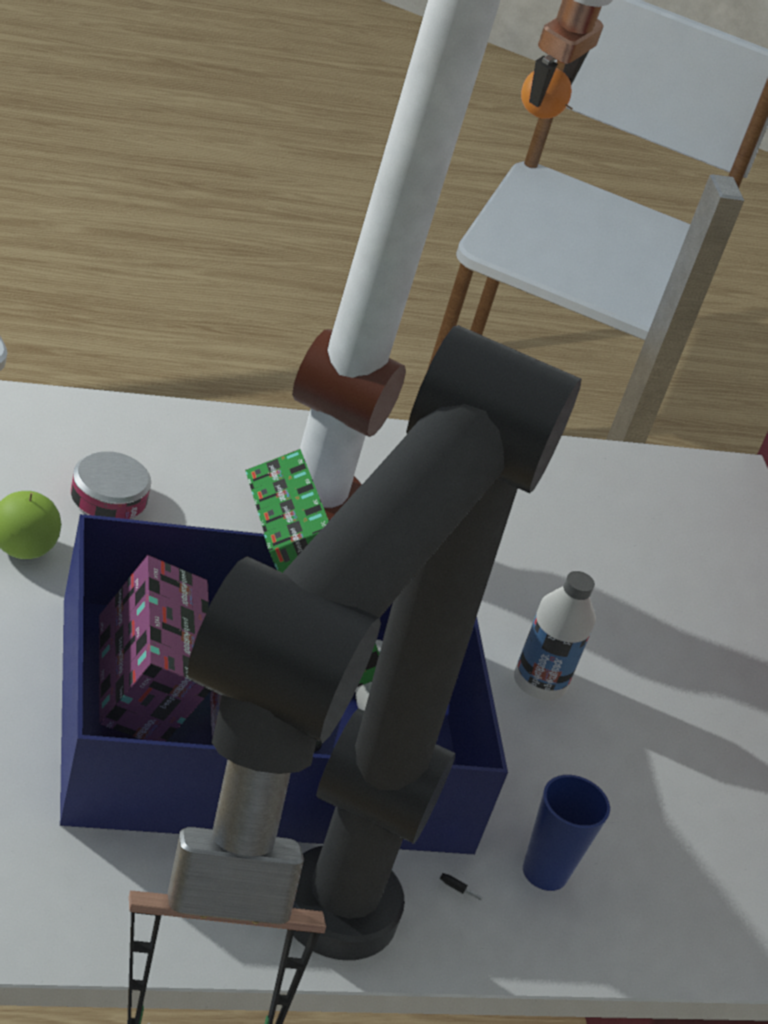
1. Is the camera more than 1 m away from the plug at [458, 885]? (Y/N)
Y
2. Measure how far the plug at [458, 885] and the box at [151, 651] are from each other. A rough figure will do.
approx 0.4 m
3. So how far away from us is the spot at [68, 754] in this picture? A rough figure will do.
Looks like 1.9 m.
